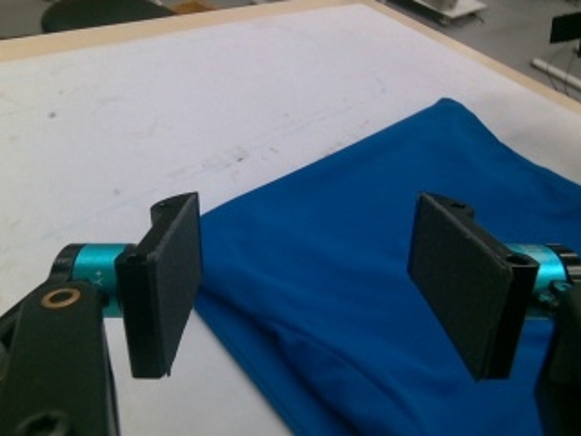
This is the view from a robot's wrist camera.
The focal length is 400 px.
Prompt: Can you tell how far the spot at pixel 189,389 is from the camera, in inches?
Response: 7.3 in

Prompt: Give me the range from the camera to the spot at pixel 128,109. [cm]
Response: 32.1 cm

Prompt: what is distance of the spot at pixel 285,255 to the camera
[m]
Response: 0.247 m

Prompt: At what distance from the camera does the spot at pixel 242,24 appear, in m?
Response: 0.485 m

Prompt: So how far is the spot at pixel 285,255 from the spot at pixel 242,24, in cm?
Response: 35.9 cm

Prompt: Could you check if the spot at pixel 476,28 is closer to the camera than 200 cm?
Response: No

